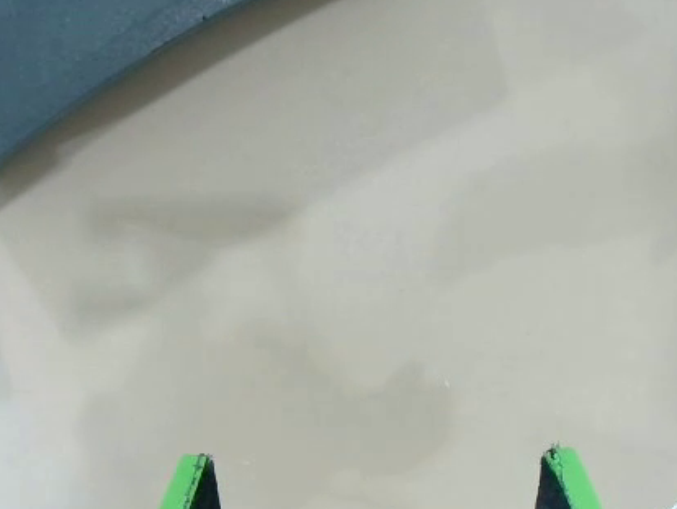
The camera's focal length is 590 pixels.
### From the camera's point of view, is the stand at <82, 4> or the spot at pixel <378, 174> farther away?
spot at pixel <378, 174>

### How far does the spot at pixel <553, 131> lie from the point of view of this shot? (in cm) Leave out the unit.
23.9

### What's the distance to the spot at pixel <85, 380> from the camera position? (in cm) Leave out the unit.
23.6

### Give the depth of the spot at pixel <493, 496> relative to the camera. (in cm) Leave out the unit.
25.5

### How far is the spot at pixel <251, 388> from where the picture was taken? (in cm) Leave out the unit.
24.1

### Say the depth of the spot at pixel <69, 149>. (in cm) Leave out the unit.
22.6

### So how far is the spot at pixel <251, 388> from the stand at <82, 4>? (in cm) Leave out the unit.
16.3

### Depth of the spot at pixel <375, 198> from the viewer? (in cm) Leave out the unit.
23.7

